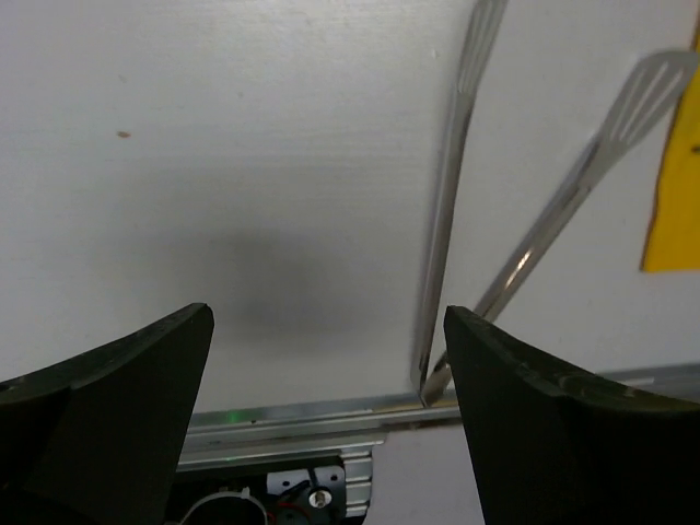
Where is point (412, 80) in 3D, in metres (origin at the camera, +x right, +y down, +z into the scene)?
(0.042, -0.109, 0.251)

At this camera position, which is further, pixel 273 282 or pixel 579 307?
pixel 579 307

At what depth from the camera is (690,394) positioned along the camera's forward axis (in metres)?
0.38

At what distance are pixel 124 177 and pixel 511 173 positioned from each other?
24.2cm

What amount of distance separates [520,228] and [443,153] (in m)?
0.08

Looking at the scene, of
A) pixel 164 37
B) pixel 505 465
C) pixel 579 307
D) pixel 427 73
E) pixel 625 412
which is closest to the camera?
pixel 625 412

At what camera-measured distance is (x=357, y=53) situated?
0.793ft

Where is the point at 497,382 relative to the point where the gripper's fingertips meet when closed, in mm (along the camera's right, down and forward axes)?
(42, 10, -49)

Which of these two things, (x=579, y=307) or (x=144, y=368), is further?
(x=579, y=307)

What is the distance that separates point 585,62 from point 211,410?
0.35 meters

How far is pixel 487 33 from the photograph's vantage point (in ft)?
0.80

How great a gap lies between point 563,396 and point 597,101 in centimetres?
26.3

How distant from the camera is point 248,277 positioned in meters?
0.29

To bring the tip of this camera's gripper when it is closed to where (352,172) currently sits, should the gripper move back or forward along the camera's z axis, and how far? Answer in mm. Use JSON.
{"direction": "forward", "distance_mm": 119}

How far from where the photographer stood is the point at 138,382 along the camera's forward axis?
0.10m

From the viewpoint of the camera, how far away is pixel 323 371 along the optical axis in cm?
32.6

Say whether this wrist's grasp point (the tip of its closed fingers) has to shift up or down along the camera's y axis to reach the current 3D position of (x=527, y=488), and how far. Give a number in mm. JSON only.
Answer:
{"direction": "down", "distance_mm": 27}

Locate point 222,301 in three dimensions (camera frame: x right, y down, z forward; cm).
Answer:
(-8.1, 2.4, 29.3)

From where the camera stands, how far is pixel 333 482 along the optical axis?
36.5 cm

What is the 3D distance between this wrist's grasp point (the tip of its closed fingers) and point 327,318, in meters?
0.16

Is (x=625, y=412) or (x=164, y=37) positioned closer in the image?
(x=625, y=412)

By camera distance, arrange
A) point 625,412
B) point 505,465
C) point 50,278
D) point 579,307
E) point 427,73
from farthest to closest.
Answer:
point 579,307 → point 50,278 → point 427,73 → point 505,465 → point 625,412

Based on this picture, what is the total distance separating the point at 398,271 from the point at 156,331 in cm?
20.5

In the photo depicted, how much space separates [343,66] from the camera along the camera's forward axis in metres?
0.24

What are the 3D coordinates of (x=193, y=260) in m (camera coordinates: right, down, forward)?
(-0.097, -0.004, 0.280)

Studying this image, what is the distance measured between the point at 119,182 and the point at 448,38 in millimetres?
210

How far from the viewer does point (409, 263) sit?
0.977 ft
